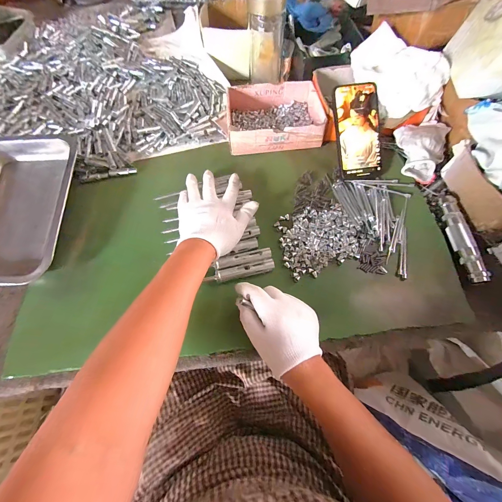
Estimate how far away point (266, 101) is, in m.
0.456
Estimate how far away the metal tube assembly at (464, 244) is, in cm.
37.9
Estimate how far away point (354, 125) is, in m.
0.427
